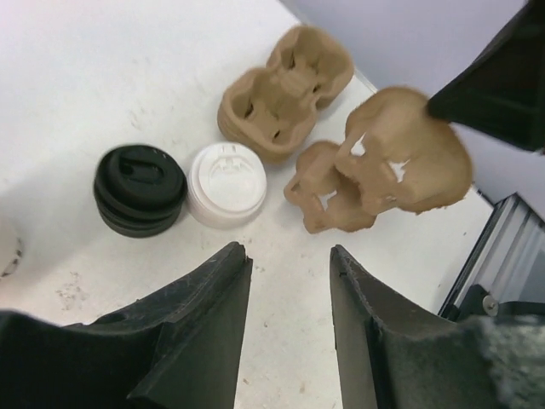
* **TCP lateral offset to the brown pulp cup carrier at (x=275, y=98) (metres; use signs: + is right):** -0.03
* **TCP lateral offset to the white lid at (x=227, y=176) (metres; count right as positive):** -0.08
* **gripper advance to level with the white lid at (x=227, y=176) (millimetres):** 201
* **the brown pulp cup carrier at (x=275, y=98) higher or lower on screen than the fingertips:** higher
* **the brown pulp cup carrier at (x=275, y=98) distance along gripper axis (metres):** 0.33
